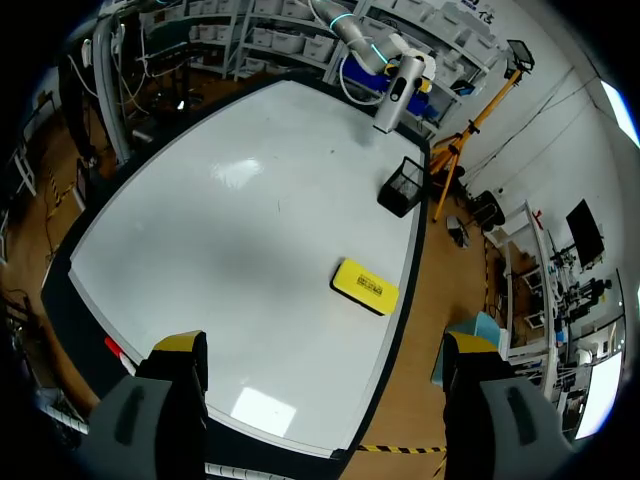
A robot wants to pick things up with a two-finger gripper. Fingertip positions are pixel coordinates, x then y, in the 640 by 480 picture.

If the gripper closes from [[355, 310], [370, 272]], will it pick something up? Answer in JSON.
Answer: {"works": true}

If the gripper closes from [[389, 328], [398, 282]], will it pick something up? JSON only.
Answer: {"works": false, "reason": "slips"}

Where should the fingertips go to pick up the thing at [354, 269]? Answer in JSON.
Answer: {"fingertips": [[367, 322], [377, 272]]}

